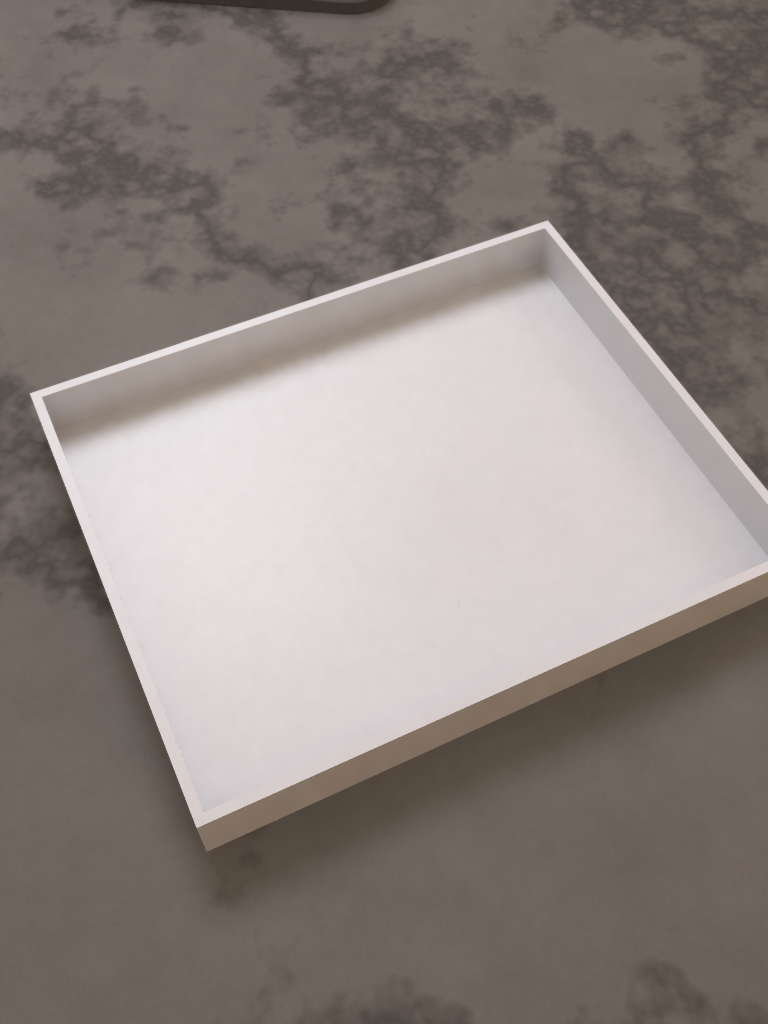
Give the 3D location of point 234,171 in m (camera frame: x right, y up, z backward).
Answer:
(-0.070, 0.160, -0.516)

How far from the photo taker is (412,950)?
324 millimetres

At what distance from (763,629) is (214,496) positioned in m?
0.203

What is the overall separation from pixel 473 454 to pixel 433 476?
0.74 inches

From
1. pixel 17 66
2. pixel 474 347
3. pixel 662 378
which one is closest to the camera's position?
pixel 662 378

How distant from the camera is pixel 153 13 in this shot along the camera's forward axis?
0.587m

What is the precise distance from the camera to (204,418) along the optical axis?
0.430 metres

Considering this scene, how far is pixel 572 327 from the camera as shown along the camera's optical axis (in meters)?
0.458

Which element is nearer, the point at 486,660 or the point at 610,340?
the point at 486,660

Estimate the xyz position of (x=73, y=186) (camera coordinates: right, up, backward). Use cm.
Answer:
(-14.4, 15.1, -51.0)

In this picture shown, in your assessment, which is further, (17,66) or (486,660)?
(17,66)

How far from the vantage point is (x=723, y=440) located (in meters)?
0.400

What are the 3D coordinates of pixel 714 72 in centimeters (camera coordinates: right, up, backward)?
(16.9, 22.4, -56.1)

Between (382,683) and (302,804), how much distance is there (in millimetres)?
48

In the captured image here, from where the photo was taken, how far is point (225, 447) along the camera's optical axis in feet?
1.386

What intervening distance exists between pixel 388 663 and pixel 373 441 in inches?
3.72

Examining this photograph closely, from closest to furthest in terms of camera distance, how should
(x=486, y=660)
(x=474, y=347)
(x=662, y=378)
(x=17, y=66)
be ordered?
(x=486, y=660) < (x=662, y=378) < (x=474, y=347) < (x=17, y=66)

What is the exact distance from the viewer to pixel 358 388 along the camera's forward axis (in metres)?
0.439

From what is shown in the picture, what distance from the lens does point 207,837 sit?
1.083ft

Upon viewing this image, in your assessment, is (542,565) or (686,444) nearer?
(542,565)

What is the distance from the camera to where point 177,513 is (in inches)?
15.96

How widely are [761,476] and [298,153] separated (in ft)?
0.867

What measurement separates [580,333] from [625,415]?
4.5 cm
